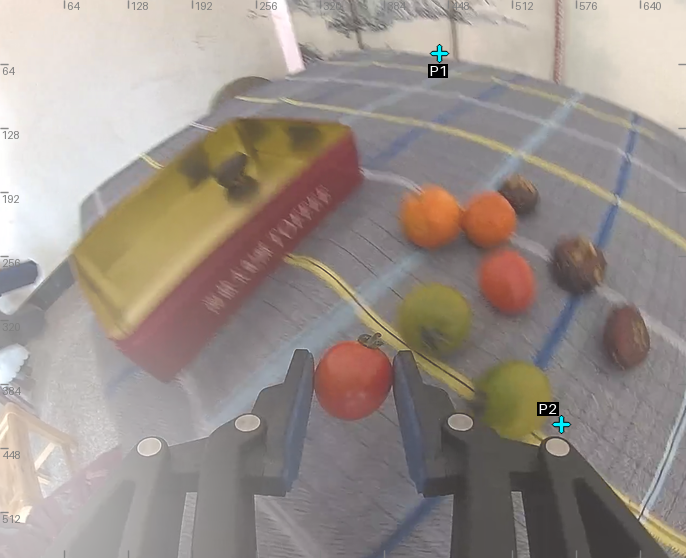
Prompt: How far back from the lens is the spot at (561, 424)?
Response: approx. 12 cm

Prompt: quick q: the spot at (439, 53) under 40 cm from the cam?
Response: no

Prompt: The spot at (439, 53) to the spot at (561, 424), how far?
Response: approx. 128 cm

